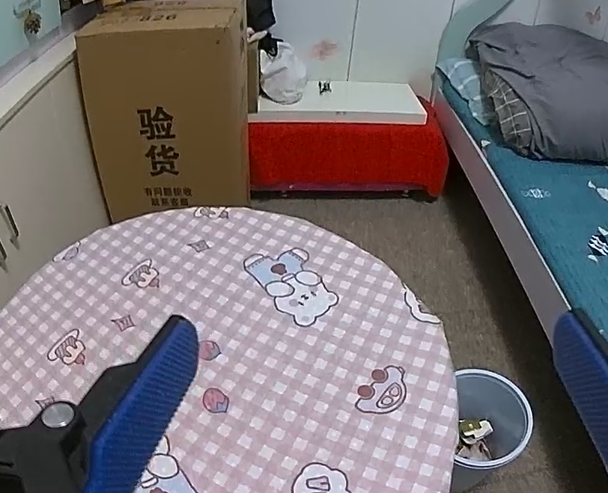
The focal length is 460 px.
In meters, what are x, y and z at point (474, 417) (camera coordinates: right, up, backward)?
(0.407, -0.438, -1.039)

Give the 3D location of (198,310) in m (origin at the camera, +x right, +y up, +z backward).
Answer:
(-0.130, -0.079, -0.551)

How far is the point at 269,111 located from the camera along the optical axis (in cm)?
162.9

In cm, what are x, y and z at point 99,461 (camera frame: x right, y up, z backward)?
(-4.1, -4.2, -7.6)

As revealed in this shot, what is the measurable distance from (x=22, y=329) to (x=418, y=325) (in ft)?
1.641

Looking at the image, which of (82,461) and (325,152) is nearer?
(82,461)

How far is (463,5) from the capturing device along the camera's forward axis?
1.628m

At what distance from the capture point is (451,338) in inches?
53.80

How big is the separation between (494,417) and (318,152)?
1113mm

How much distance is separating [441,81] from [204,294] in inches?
62.93

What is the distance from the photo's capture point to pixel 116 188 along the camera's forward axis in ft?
4.455

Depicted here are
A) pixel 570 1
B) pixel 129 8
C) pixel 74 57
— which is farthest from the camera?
pixel 570 1

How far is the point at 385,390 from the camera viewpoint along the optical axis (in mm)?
467

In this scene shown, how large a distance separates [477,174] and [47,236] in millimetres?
1333

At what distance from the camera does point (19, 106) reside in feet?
2.794

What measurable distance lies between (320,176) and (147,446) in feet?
5.555

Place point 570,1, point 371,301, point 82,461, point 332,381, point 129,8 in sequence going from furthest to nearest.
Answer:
1. point 570,1
2. point 129,8
3. point 371,301
4. point 332,381
5. point 82,461

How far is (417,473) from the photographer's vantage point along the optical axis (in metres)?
0.394

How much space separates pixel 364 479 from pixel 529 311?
124.8cm

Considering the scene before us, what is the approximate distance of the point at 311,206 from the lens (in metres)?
1.845

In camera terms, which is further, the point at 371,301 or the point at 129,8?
the point at 129,8

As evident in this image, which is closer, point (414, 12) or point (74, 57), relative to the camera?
point (74, 57)

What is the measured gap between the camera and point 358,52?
1.790 metres
